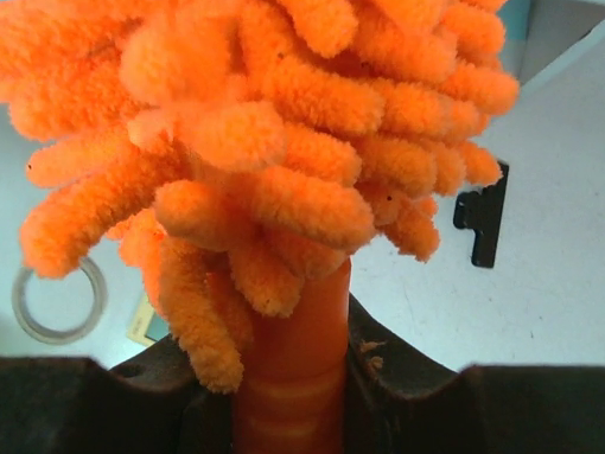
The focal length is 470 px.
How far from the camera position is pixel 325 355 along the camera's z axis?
0.097 metres

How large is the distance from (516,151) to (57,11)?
0.461 meters

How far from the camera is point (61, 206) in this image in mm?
68

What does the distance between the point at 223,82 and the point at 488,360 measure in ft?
1.457

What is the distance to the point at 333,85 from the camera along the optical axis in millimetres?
73

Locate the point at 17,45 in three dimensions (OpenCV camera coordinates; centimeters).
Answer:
(-3.9, -2.5, 6.4)

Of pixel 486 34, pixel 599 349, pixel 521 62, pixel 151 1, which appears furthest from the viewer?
pixel 599 349

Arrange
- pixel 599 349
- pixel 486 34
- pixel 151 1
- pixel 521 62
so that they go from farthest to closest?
pixel 599 349
pixel 521 62
pixel 486 34
pixel 151 1

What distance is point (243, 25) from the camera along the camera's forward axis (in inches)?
2.87

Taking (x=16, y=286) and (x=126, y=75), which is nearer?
(x=126, y=75)

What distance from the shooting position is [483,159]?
4.00 inches

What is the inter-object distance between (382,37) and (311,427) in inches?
3.04

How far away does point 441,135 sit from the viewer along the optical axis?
3.38 inches

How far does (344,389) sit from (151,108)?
70 mm

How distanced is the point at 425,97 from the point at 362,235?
0.027 metres

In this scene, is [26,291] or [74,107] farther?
[26,291]

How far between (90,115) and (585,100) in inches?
19.71

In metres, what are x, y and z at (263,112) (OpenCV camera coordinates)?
(-0.006, -0.017, 0.068)

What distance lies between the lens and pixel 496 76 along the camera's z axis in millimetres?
92

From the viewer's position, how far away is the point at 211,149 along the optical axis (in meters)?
0.068

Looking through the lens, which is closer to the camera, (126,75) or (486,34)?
(126,75)

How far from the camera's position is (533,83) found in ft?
1.065

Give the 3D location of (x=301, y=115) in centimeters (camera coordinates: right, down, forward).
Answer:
(0.0, -1.8, 7.4)
